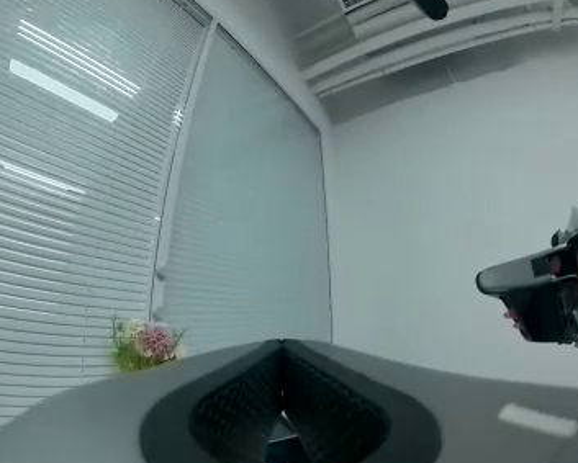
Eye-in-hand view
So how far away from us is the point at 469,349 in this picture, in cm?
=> Approx. 111 cm
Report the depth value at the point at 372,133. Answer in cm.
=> Approx. 188 cm
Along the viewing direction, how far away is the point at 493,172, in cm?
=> Approx. 130 cm
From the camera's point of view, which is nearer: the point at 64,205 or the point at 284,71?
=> The point at 64,205
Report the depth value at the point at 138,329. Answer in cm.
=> Approx. 45 cm
